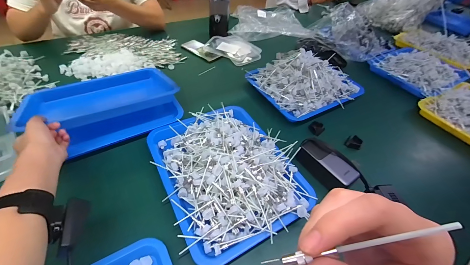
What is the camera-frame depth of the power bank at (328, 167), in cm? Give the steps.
Edge pixels: (301, 144), (353, 183)
Physical size across the view ~ 14.9 cm
Size in pixels = sqrt((353 - 301)**2 + (183 - 144)**2) = 65 px
Focal length ~ 220 px
Distance = focal length * physical size / size in pixels = 220 * 14.9 / 65 = 50.4 cm
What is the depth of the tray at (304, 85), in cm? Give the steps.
Edge pixels: (245, 76), (363, 92)
Physical size across the view ~ 37.3 cm
Size in pixels = sqrt((363 - 245)**2 + (92 - 76)**2) = 119 px
Distance = focal length * physical size / size in pixels = 220 * 37.3 / 119 = 69.0 cm
